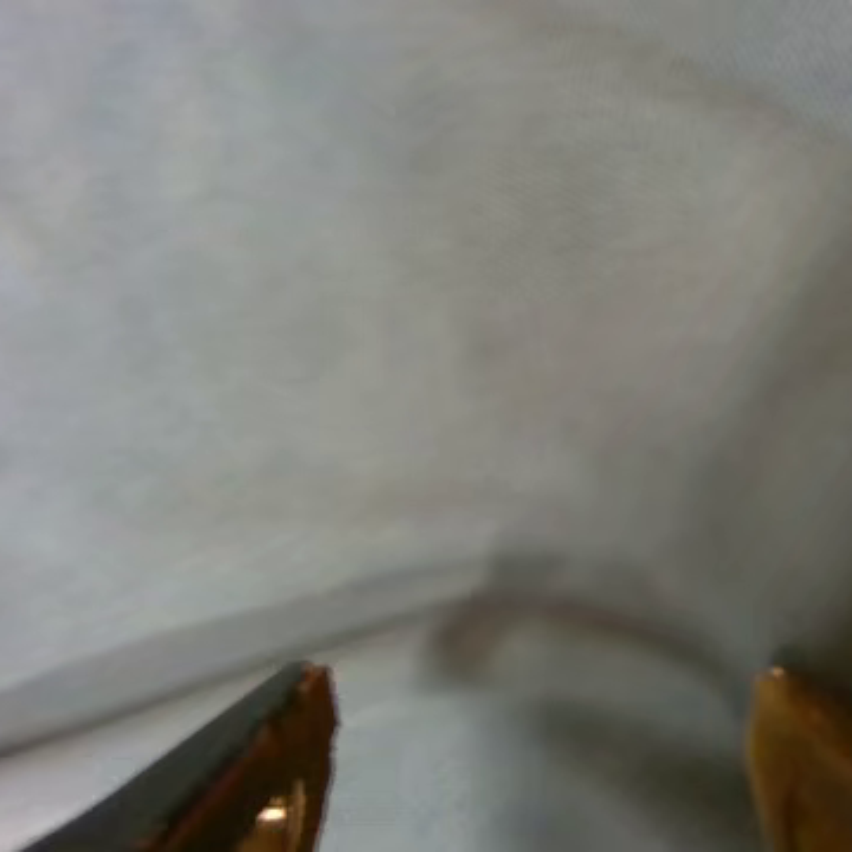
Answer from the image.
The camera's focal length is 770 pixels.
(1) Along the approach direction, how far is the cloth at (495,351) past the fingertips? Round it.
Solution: 5 cm
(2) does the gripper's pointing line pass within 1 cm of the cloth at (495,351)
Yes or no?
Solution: No
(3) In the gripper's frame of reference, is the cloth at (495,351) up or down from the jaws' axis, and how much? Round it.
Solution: Up 3 cm
